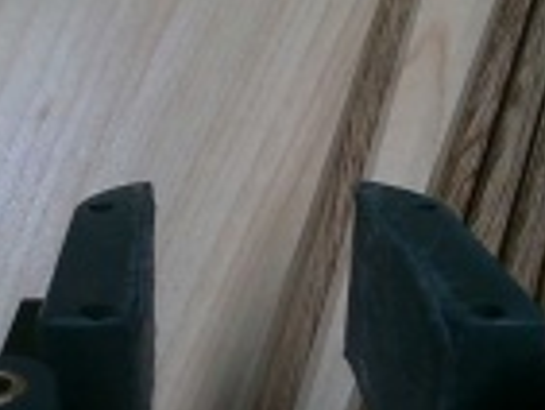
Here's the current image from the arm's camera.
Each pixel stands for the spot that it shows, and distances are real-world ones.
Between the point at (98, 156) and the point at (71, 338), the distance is 7.4 cm.
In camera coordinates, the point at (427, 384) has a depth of 7.9 cm.
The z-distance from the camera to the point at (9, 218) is 13.5 cm.
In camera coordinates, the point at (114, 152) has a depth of 14.4 cm.
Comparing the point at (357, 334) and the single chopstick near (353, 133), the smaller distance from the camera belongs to the point at (357, 334).
